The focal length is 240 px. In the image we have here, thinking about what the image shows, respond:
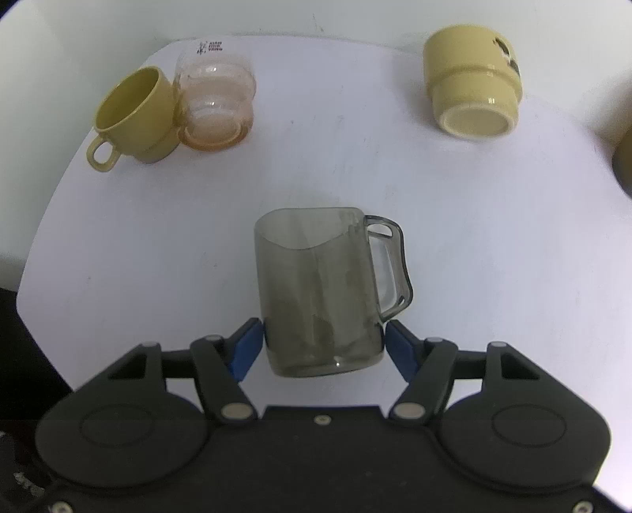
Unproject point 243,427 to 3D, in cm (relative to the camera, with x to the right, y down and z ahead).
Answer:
(-1.8, 4.1, 4.8)

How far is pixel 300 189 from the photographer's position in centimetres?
17.7

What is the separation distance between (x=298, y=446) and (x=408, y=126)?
23.5 centimetres

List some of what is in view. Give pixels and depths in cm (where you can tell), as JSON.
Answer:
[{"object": "clear glass", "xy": [215, 106]}, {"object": "pale yellow cup", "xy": [472, 85], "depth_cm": 11.8}, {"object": "smoky grey transparent mug", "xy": [320, 292]}, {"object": "white table", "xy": [158, 236], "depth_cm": 18.0}]

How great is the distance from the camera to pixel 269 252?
0.129m

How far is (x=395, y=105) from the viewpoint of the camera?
7.63 inches

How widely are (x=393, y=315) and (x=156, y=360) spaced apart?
0.134 metres

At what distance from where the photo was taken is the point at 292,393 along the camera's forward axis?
5.70 inches

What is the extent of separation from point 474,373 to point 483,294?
0.096 m

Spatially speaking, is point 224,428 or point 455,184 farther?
point 455,184

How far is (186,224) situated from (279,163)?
9.2 centimetres

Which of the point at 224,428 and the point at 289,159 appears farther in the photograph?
the point at 289,159

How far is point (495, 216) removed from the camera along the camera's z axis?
0.531 feet

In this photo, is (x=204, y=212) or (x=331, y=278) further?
(x=204, y=212)

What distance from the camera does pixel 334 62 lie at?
215 millimetres

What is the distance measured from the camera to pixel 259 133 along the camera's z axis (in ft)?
0.644

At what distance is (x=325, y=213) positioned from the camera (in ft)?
0.429

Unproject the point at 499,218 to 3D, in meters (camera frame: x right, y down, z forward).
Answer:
(0.152, -0.036, 0.161)
